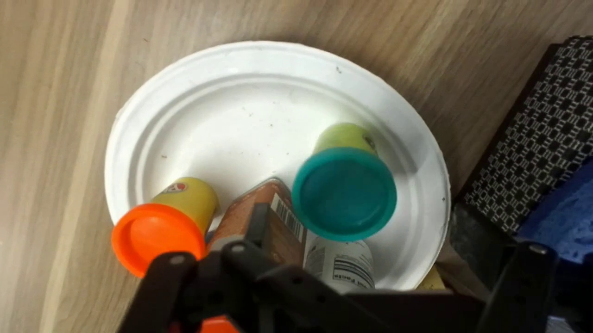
[request] Taking image rows numbered from the top, is the row of the white bottle @ (338, 262) minus the row of the teal lid positive or negative?
[reply] Positive.
[request] In pixel coordinates with the origin at the top-left and y increasing downward, which has the larger y value: the white bottle @ (338, 262) or the teal lid?
[reply] The white bottle.
